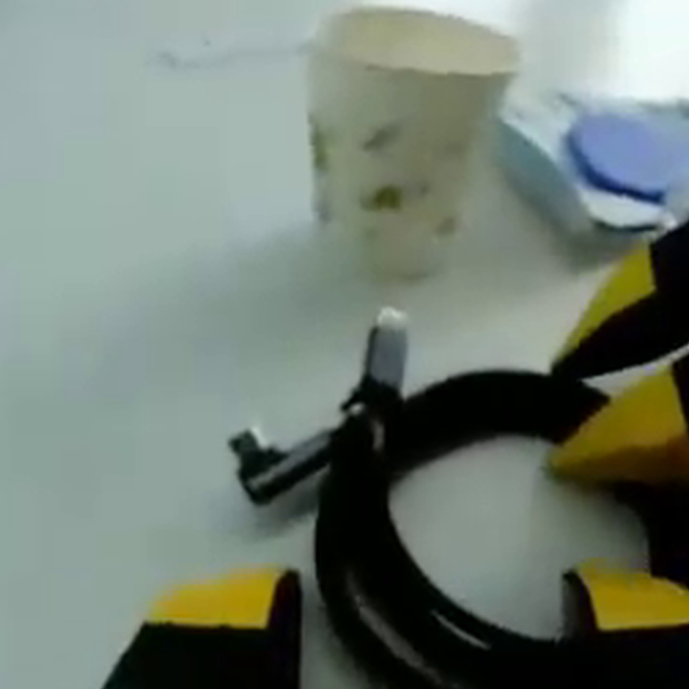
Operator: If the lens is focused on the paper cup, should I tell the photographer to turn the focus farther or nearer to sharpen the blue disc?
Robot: farther
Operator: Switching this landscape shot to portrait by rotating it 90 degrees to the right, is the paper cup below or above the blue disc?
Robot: above
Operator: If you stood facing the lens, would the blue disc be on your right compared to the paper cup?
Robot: no
